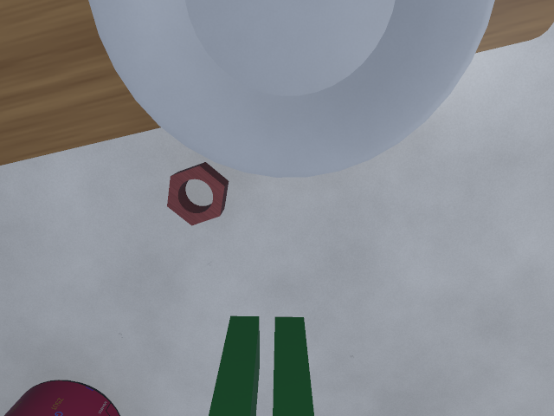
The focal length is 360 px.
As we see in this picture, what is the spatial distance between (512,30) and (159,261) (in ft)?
0.664

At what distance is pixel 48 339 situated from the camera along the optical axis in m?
0.206

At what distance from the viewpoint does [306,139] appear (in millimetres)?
160

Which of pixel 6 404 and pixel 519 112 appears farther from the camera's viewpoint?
pixel 6 404

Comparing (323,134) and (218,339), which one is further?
(218,339)

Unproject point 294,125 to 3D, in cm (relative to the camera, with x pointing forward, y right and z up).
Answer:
(16.1, 0.8, 3.7)

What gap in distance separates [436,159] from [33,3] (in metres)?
0.200

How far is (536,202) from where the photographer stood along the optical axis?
18.0cm

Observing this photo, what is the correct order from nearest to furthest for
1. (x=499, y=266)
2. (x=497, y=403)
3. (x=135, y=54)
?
(x=135, y=54)
(x=499, y=266)
(x=497, y=403)

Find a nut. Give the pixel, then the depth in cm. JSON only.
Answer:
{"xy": [189, 207], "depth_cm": 17.5}

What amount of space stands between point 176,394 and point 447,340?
6.38 inches

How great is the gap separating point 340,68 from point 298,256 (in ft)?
0.312

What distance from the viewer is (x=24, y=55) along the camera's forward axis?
6.50 inches

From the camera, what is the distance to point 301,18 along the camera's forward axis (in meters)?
0.155

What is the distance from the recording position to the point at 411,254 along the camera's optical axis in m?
0.188

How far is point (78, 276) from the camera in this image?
19.5 centimetres

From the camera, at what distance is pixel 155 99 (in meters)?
0.153

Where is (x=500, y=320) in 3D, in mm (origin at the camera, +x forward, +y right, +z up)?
(198, 124, -62)
